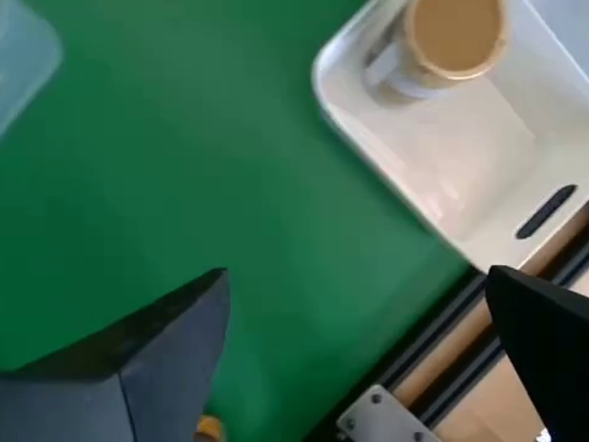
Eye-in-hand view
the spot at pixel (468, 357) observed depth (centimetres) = 35.4
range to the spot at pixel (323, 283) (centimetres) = 35.0
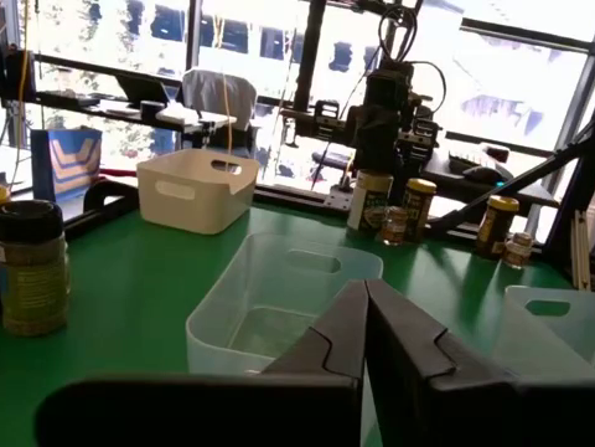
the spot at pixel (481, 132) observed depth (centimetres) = 293.9
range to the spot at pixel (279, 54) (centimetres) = 315.7
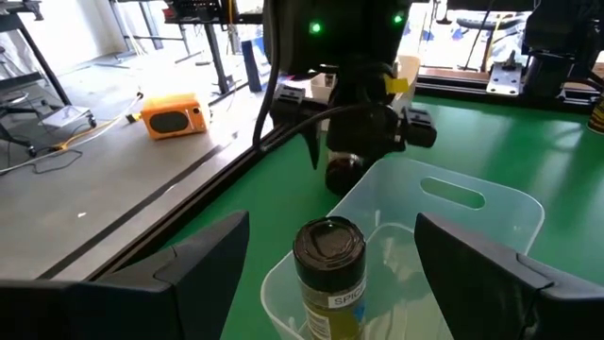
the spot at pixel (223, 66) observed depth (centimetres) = 300.6
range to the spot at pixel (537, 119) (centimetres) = 49.0
